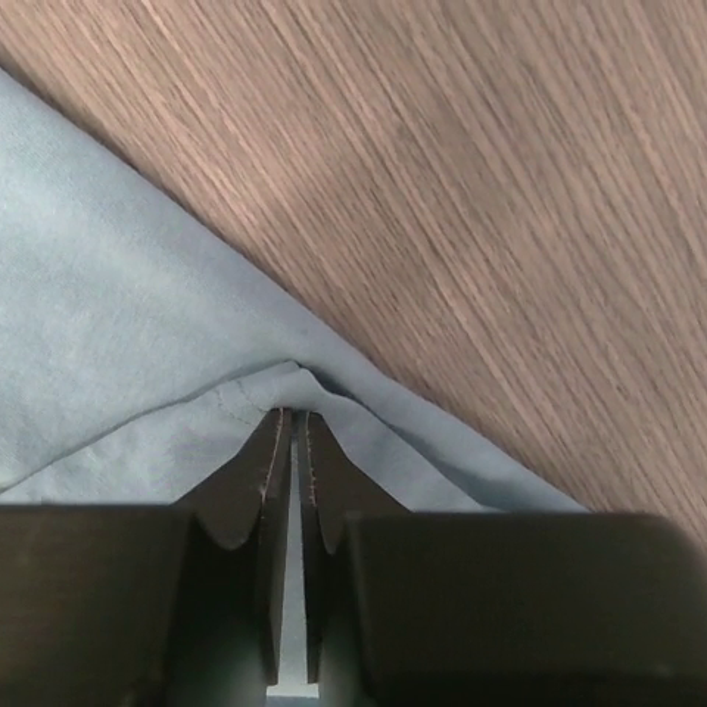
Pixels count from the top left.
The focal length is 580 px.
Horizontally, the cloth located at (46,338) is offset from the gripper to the left.
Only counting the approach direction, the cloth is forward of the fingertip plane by 2.0 centimetres.
